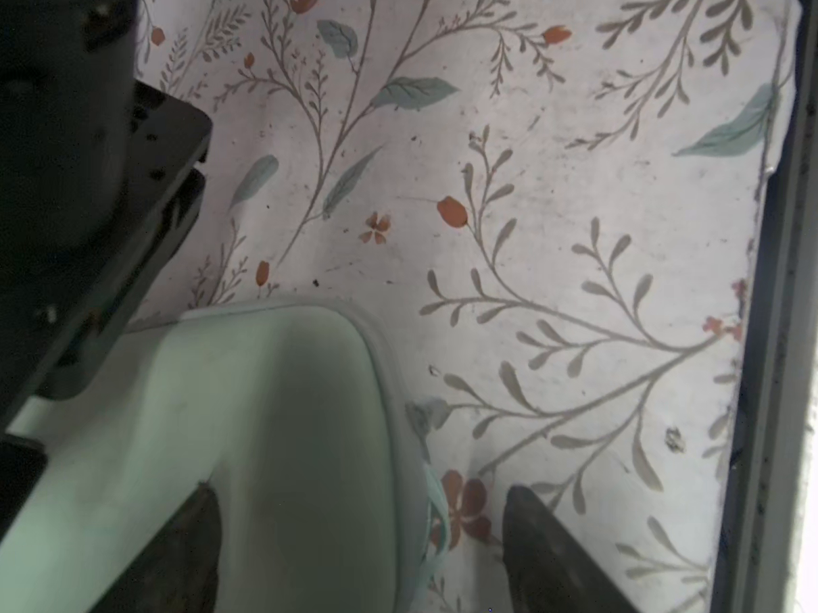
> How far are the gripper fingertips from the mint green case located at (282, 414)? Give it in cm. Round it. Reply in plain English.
Something like 3 cm.
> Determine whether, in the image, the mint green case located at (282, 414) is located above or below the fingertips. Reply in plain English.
The mint green case located at (282, 414) appears above the fingertips in the image.
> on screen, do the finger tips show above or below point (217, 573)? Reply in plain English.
The finger tips appear above point (217, 573) in the photo.
